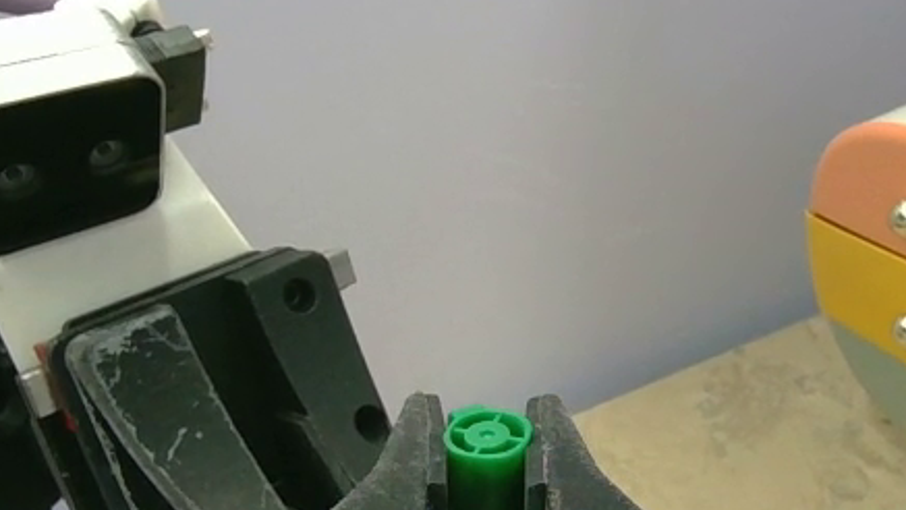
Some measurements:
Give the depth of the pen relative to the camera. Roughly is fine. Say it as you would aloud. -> Twelve centimetres.
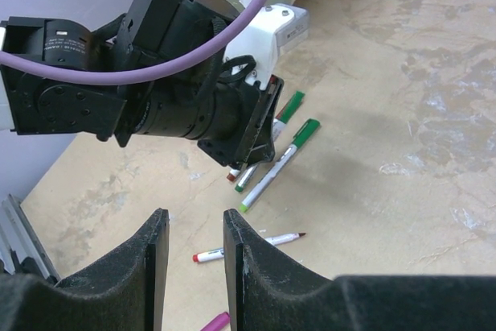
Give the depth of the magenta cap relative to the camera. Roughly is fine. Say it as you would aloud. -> Thirty-seven centimetres.
